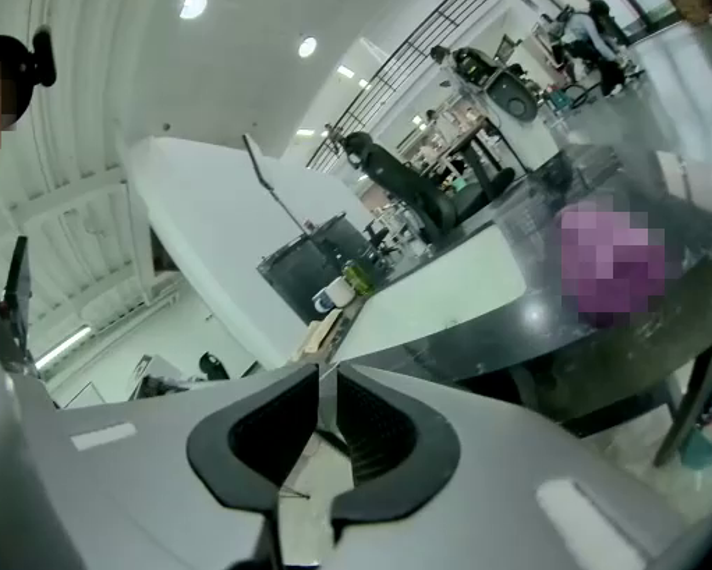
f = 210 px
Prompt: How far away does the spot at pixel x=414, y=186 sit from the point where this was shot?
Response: The depth is 0.987 metres.

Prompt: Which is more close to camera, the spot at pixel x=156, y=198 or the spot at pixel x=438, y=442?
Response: the spot at pixel x=438, y=442

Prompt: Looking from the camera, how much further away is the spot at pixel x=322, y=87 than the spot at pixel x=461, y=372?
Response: About 3.934 metres further away.

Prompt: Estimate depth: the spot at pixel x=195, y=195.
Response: Close to 1.079 metres.

